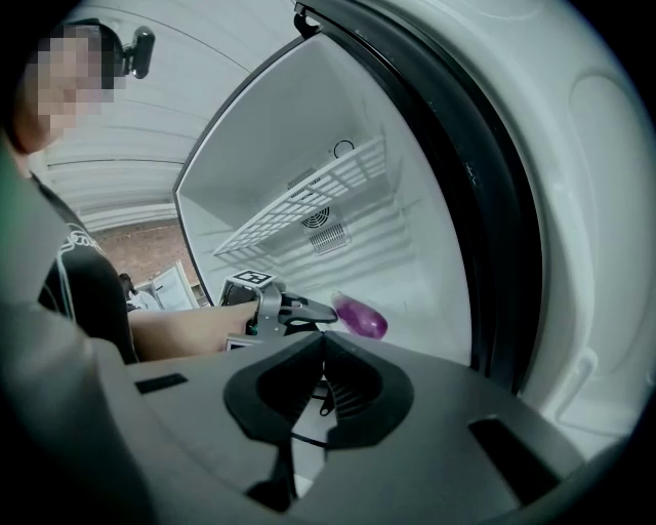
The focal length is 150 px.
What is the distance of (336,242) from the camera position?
14.35 inches

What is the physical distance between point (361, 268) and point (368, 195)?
16.3 centimetres

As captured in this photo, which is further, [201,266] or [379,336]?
[201,266]

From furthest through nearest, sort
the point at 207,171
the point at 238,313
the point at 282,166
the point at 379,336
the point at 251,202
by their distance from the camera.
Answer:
1. the point at 251,202
2. the point at 282,166
3. the point at 207,171
4. the point at 379,336
5. the point at 238,313

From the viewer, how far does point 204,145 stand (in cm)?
18.5

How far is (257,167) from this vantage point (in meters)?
0.30

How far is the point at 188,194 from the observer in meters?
0.26

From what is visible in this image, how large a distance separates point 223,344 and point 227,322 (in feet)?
0.09

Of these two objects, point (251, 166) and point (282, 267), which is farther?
point (282, 267)

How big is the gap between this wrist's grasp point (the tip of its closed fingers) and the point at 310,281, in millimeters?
313

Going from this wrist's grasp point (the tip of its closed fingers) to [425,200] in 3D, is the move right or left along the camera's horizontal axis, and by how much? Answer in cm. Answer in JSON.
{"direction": "right", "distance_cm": 9.5}

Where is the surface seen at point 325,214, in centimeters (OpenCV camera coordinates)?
(-0.3, -9.7, 34.8)

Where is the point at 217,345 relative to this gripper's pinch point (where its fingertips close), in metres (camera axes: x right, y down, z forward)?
(-0.124, 0.053, 0.043)

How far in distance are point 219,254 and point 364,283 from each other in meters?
0.34

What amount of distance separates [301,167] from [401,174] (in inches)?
10.62

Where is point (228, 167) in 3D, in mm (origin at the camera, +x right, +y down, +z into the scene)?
(-200, -182, 258)

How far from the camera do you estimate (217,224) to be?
32.0cm

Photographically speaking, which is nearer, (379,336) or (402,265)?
(379,336)

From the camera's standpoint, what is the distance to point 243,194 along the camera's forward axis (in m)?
0.36

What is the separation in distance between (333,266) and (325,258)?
0.03 metres

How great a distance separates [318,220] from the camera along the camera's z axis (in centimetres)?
35.9

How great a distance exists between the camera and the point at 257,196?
0.39 metres

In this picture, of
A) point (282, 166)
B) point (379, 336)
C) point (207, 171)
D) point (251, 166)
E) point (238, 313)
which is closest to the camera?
point (238, 313)

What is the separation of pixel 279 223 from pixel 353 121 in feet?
0.86

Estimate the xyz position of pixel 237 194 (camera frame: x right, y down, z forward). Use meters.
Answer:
(-0.226, -0.159, 0.346)

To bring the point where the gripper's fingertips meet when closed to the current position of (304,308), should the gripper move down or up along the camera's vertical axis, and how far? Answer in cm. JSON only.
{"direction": "down", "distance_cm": 2.9}

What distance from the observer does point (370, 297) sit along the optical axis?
355 mm
